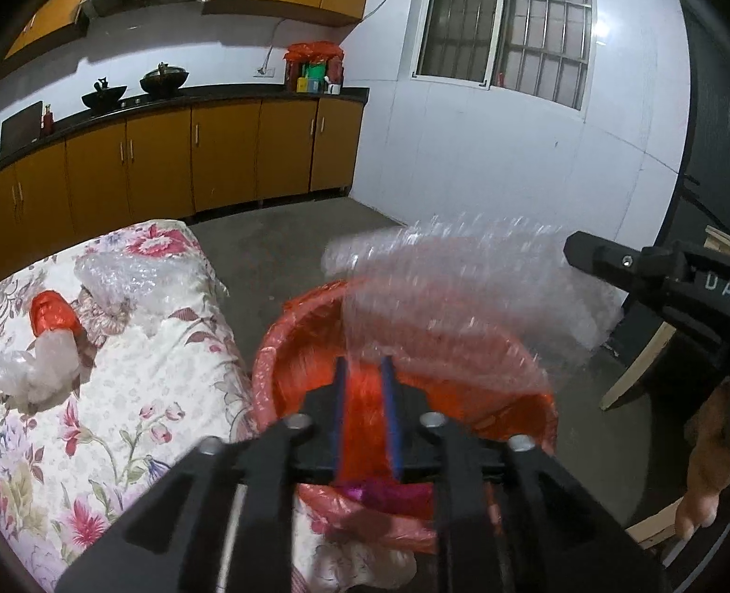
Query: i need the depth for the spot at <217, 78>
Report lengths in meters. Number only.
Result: 1.4
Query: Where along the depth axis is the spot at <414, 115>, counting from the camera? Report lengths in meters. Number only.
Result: 1.4
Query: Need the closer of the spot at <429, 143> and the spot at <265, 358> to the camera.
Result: spot at <265, 358>
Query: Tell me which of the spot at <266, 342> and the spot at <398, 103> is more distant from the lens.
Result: spot at <398, 103>
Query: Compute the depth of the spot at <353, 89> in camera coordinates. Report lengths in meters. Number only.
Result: 1.7
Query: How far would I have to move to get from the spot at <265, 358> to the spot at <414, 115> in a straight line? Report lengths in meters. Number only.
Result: 1.7
